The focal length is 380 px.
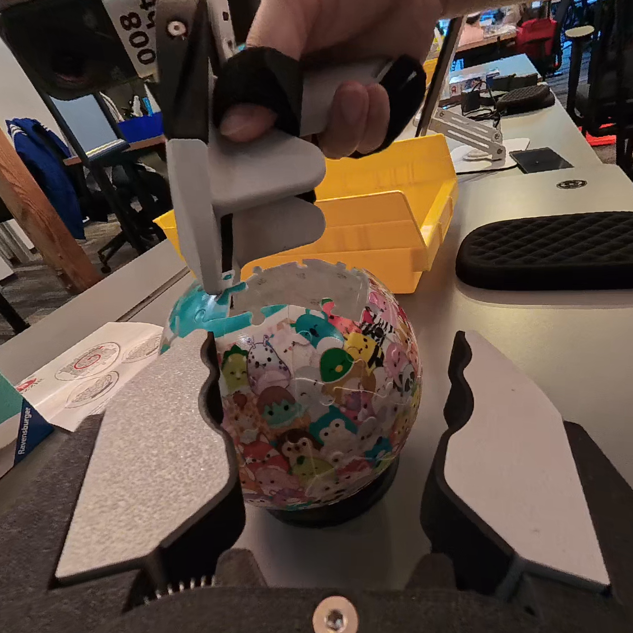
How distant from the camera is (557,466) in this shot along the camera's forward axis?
7.1cm

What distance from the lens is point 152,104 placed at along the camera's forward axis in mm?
2183

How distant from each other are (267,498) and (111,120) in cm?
110.2

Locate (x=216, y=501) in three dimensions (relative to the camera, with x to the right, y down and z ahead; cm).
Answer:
(-1.8, 3.4, 6.7)

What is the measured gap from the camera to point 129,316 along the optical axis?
0.50 metres

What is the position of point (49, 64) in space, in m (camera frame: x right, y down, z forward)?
(-0.126, -0.117, 0.205)

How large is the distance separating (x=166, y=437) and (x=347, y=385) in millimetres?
68

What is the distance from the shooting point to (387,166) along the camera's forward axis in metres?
0.51

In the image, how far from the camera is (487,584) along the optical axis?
60 mm

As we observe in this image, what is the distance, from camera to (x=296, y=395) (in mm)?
130

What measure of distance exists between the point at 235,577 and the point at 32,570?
31mm

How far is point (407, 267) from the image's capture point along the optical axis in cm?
35.5

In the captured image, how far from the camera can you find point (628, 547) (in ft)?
0.18

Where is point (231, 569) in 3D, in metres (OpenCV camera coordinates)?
(-0.013, 0.039, 0.055)

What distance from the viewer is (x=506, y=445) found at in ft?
0.25
